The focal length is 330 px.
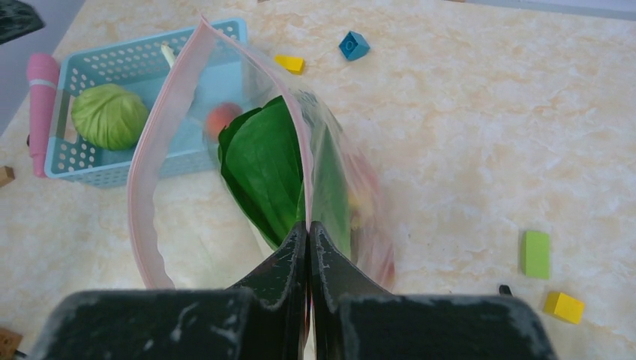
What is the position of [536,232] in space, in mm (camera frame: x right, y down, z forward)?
(265, 61, 390)

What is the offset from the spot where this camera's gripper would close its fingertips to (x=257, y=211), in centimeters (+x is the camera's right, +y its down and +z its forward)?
(-3.4, -0.2, 5.3)

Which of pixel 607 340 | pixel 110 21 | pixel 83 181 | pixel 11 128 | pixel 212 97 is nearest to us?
pixel 607 340

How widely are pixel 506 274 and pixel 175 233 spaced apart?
450 mm

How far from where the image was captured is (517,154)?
440mm

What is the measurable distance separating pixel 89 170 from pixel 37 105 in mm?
240

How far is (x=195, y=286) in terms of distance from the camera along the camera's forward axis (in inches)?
17.52

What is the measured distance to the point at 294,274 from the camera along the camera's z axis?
0.285ft

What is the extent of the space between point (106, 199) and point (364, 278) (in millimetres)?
547

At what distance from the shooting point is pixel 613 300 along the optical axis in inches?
14.62

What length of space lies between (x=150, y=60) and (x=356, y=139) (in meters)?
0.360

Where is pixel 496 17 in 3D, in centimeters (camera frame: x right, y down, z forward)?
(28.4, -26.3, 51.3)

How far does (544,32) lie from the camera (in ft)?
1.614

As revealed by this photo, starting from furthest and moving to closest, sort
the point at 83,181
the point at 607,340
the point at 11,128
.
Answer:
the point at 11,128 > the point at 83,181 > the point at 607,340

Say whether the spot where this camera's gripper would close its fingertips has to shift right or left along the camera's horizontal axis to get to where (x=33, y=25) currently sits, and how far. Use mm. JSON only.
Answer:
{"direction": "left", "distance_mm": 174}

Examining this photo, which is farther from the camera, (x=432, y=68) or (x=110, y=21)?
(x=110, y=21)

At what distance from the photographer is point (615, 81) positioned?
0.452 meters

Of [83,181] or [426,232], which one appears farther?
[83,181]

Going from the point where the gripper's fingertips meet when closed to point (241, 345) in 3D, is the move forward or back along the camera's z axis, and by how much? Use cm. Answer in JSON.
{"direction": "back", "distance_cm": 11.6}

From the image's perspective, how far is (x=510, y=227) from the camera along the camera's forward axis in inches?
16.21

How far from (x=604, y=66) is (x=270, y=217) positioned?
548 mm

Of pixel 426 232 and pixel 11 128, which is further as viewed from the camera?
pixel 11 128

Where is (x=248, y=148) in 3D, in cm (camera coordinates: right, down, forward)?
(-4.2, -2.1, 19.6)

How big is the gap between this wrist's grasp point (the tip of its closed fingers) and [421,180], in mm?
333

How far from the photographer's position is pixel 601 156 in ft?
1.388

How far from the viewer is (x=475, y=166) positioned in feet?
1.452

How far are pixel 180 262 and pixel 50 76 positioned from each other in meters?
0.432
